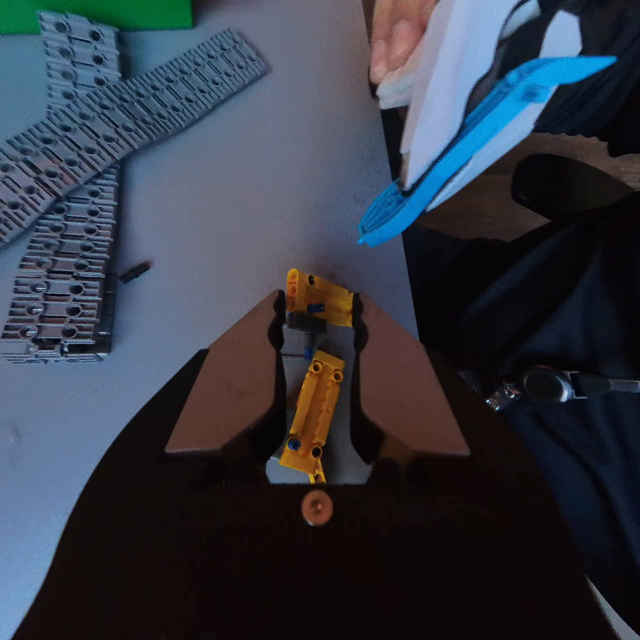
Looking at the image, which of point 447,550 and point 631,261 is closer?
point 447,550

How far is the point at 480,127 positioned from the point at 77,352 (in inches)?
8.14

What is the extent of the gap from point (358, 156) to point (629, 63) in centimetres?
23.7

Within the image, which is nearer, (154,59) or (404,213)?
(404,213)

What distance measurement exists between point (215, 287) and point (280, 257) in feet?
0.161

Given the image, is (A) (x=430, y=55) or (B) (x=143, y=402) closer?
(A) (x=430, y=55)

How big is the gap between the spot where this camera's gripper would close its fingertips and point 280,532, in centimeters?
11.8

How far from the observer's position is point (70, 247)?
14.8cm

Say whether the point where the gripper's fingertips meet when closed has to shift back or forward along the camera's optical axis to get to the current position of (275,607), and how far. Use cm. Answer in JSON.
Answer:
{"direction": "back", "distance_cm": 11.3}

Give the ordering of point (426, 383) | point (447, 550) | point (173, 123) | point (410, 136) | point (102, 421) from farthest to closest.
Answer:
point (173, 123) > point (102, 421) > point (410, 136) > point (426, 383) > point (447, 550)

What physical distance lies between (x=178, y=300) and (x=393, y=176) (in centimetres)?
21.5

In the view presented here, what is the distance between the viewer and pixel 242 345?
9.5 centimetres

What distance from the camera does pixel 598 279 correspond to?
198 millimetres

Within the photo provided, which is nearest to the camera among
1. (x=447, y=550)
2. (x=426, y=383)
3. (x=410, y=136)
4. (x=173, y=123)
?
(x=447, y=550)

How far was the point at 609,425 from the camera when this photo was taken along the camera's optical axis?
17.8cm

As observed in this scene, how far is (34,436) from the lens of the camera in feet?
0.466

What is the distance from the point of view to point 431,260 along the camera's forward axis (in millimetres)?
343

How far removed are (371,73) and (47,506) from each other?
0.285m

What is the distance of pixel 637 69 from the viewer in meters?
0.226

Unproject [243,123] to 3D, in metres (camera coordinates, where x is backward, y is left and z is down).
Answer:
(-0.197, 0.056, -0.144)

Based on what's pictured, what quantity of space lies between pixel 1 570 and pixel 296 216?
0.829 ft

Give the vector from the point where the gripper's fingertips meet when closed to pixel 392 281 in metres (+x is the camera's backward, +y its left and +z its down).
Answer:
(-0.063, -0.058, -0.016)

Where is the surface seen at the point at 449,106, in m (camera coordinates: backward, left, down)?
(-0.100, -0.048, -0.079)

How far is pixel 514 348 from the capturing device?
0.219 metres

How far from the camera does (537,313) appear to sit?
219mm

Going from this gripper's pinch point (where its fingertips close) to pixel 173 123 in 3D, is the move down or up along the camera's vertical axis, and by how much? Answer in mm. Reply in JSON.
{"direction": "up", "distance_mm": 113}

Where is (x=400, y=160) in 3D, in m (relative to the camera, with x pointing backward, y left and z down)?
(-0.243, -0.073, -0.144)
